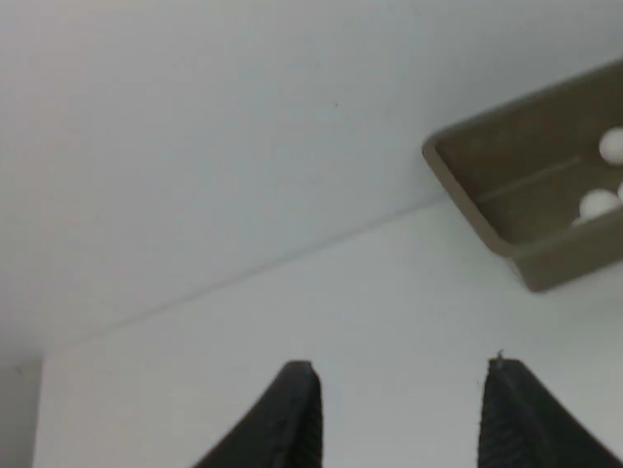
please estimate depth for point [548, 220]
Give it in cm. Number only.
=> 74.5
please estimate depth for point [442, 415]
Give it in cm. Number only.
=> 60.4
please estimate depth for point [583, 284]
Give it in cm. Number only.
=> 66.5
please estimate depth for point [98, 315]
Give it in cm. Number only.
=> 79.6
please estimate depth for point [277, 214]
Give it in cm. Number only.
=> 77.5
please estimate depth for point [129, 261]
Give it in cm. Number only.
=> 76.7
